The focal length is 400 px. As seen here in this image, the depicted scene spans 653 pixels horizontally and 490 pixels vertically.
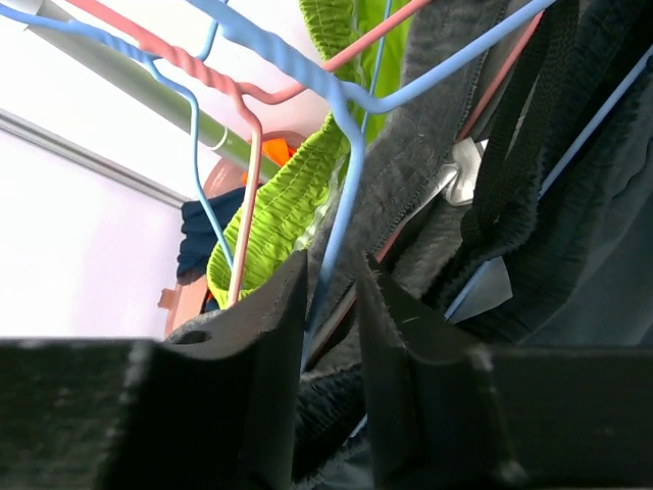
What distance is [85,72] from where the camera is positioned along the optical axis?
0.55 meters

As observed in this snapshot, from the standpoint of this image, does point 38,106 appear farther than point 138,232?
No

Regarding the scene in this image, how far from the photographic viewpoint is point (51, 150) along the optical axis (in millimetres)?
719

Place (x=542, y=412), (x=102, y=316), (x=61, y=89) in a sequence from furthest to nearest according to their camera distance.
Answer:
1. (x=102, y=316)
2. (x=61, y=89)
3. (x=542, y=412)

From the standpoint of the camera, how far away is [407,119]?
18.0 cm

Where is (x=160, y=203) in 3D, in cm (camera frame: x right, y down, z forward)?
(-35.8, -7.7, 85.0)

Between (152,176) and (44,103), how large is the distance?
0.655 feet

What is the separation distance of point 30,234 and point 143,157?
10.95 inches

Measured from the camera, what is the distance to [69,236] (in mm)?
808

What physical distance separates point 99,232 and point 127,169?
19.3 cm

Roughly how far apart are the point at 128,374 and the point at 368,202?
0.492 feet

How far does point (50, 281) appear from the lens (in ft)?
2.51

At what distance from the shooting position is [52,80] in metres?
0.57

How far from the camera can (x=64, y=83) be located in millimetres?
569

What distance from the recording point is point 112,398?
1.38 inches

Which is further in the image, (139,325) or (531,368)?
(139,325)

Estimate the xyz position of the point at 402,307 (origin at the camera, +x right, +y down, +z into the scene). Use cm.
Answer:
(1.8, 1.6, 9.7)

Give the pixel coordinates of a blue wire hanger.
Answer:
[352, 176]
